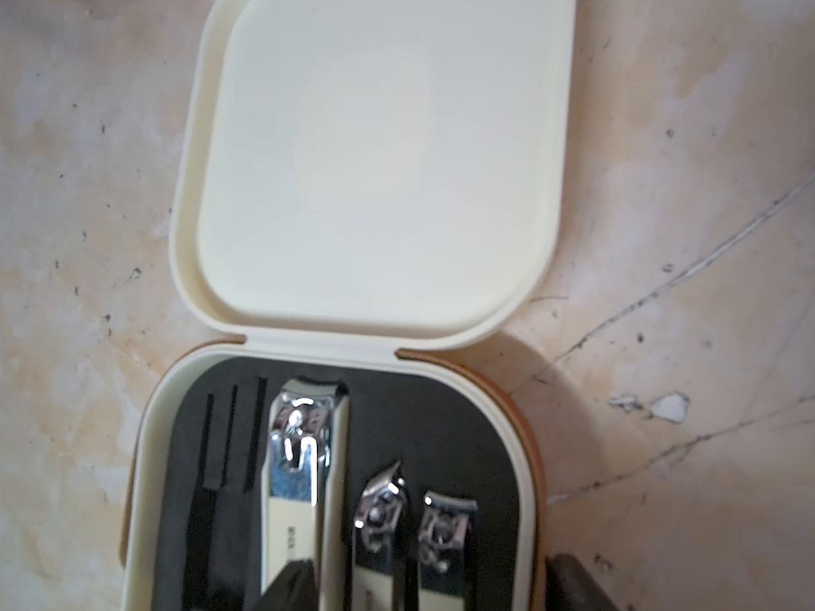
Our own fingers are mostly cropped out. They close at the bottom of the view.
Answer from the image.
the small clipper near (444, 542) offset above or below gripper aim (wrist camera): 0.9 cm up
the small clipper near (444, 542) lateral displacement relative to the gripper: 0.5 cm to the right
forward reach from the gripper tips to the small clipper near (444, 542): 0.6 cm
